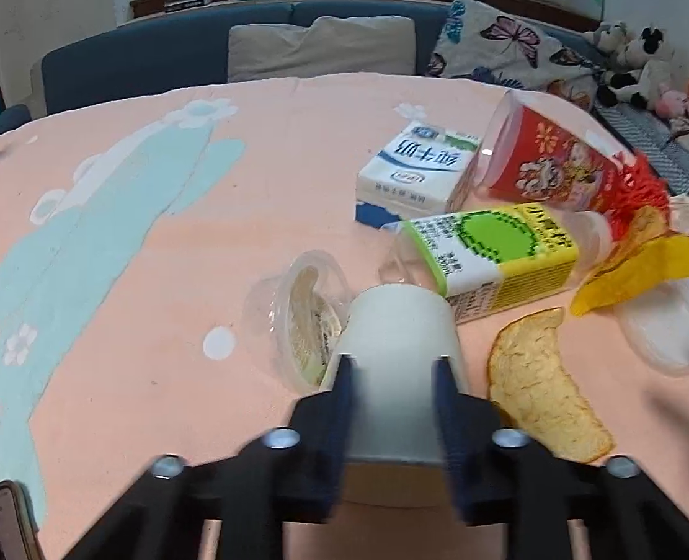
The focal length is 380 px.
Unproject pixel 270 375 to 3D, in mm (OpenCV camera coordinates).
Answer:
(-39, 49, 192)

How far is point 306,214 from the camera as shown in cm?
28.1

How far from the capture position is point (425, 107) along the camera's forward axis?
1.406ft

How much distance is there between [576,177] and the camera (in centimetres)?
24.9

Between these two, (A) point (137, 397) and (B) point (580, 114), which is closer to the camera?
(A) point (137, 397)

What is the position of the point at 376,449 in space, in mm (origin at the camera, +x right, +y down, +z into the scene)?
(8, 47, 98)

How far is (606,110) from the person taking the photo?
39.99 inches

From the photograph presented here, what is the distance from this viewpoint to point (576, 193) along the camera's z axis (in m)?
0.256

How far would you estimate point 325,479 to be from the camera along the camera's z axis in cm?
7.3

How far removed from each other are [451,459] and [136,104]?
0.594 meters

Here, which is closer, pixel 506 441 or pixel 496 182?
pixel 506 441

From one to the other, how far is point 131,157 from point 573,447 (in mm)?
454

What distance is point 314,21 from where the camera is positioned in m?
1.018

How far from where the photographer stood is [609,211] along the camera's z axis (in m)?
0.258

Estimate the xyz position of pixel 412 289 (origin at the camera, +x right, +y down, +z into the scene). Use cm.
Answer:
(2.9, 0.4, 16.2)

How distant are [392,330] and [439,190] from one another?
0.395ft

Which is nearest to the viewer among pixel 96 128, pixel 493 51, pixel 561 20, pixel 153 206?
pixel 153 206

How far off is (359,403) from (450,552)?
89 mm

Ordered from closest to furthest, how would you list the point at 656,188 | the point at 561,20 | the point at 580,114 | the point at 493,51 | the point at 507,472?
1. the point at 507,472
2. the point at 656,188
3. the point at 580,114
4. the point at 493,51
5. the point at 561,20

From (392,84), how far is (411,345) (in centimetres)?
45.4

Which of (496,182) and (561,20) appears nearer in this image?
(496,182)

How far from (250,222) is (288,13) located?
110.5 centimetres

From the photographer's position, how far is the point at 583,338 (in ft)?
0.661
